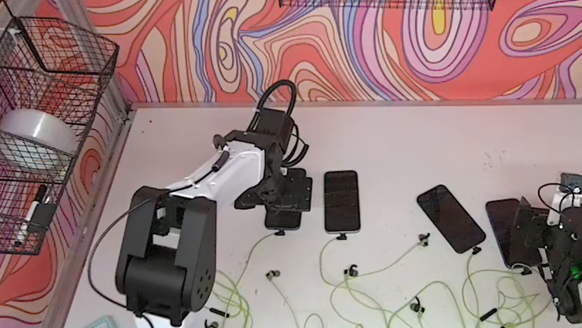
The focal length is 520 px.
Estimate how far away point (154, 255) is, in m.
0.573
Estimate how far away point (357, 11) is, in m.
1.090
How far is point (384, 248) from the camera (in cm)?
99.2
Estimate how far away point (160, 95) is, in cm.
124.9
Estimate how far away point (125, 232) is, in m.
0.564
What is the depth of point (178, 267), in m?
0.549
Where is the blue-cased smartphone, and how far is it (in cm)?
(502, 213), 103.7 cm
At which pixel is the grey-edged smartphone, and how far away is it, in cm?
(340, 187), 107.5 cm
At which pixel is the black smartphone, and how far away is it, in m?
(460, 231), 1.016 m
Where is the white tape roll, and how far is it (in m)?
(37, 128), 0.752 m
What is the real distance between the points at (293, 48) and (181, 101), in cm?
32.2
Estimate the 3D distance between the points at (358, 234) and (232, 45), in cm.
50.1
